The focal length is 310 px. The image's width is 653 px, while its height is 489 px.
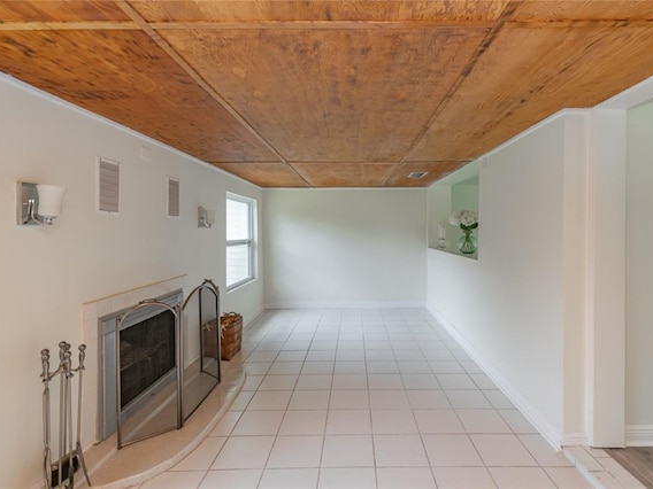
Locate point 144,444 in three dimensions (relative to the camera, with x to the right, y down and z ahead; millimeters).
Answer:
(-1162, 1286, 2024)

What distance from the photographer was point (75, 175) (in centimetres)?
186

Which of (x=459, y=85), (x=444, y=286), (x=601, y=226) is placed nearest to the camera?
(x=459, y=85)

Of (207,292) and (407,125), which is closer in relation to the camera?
(407,125)

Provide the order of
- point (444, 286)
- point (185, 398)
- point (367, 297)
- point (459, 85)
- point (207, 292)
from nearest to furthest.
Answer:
point (459, 85), point (185, 398), point (207, 292), point (444, 286), point (367, 297)

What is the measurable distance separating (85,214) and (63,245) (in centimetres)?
24

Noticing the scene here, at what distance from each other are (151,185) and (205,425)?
187 cm

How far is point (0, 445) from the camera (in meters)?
1.48

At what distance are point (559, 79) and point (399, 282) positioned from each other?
4.43 meters

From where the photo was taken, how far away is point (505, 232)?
2664mm

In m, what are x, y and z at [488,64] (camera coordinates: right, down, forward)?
(0.73, -0.81, 1.37)

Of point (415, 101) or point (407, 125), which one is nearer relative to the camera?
point (415, 101)

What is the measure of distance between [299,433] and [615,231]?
2459 mm

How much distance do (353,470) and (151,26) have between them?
239cm

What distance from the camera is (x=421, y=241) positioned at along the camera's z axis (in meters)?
5.60

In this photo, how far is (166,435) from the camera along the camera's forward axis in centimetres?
212

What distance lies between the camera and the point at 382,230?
18.5 feet

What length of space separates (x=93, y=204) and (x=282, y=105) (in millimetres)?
1332

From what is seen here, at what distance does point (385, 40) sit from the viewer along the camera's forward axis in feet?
3.92

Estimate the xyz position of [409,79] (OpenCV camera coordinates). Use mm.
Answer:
(411, -807, 1506)

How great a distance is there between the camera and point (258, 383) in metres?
2.94

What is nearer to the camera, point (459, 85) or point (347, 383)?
point (459, 85)

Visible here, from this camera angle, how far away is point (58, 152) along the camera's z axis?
1.75m
